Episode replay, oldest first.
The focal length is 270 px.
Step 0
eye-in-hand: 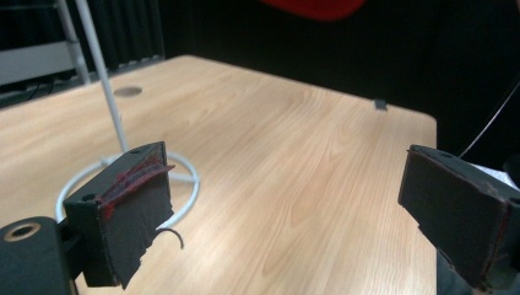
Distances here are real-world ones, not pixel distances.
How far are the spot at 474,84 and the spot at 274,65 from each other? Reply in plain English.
Roughly 897 mm.
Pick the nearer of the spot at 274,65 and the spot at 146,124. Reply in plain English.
The spot at 146,124, I think.
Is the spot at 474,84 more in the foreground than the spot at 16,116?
Nope.
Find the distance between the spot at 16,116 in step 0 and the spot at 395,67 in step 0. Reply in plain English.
I'd say 1251 mm.
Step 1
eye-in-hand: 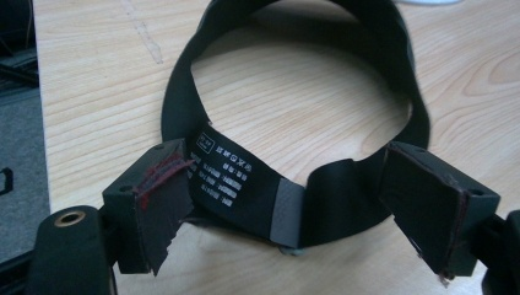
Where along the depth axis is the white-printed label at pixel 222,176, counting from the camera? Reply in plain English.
It's about 106 mm away.
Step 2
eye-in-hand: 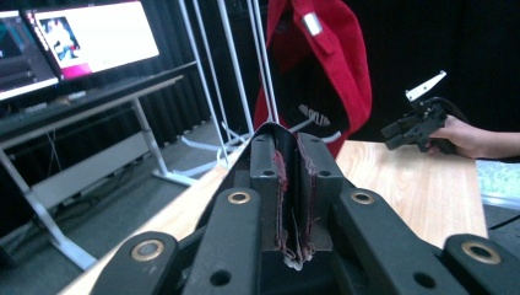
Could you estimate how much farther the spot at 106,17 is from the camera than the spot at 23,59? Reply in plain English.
The gap is 260 mm.
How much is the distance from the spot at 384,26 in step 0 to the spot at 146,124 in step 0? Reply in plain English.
I get 1088 mm.
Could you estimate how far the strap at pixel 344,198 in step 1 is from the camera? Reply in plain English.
The strap at pixel 344,198 in step 1 sits about 101 mm away.
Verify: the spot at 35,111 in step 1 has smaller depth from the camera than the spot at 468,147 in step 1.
Nope.
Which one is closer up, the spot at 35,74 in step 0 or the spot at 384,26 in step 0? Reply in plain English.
the spot at 384,26 in step 0
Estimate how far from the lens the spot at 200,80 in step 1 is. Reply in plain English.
Approximately 189 mm.
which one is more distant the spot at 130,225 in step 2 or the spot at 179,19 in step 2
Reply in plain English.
My answer is the spot at 179,19 in step 2.
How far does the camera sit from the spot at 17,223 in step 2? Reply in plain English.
About 1682 mm from the camera.
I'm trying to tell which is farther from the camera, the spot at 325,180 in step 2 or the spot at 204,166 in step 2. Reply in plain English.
The spot at 204,166 in step 2 is farther.
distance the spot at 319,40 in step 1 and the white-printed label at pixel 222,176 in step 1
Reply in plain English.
I'd say 166 mm.
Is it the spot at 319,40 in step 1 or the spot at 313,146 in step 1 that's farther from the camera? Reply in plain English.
Probably the spot at 319,40 in step 1.
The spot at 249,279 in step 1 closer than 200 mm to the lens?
Yep.
